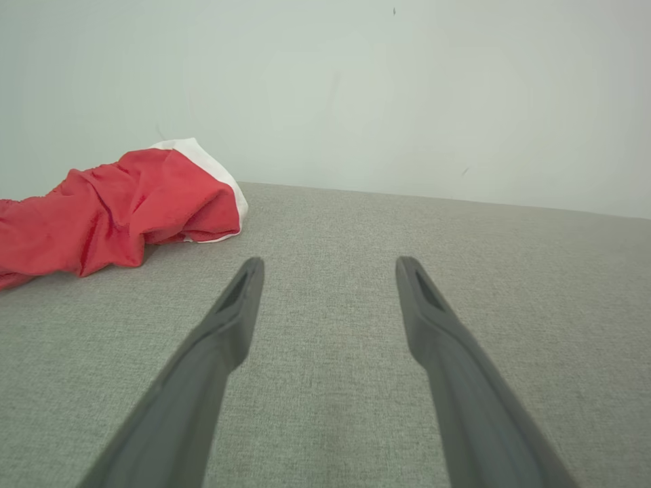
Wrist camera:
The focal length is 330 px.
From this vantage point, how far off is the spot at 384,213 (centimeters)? 39.8
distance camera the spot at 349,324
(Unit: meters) 0.235
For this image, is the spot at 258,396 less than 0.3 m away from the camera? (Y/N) Y
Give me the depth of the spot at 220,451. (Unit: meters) 0.163
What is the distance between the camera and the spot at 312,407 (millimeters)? 186
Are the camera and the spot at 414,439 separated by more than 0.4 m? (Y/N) N
